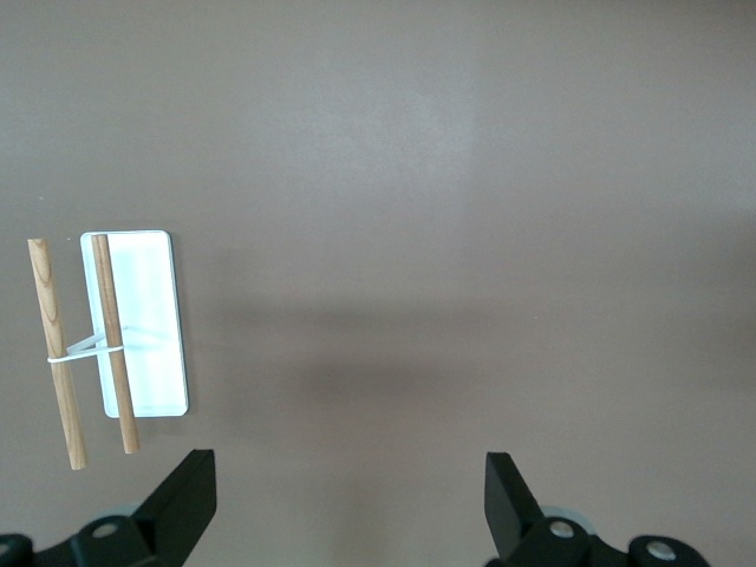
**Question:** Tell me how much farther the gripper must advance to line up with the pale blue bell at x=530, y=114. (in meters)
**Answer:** I don't see the pale blue bell anywhere in the frame.

**Question:** Give a pixel on the rack, and its distance along the optical axis in meters.
**Answer:** x=119, y=343, 0.485 m

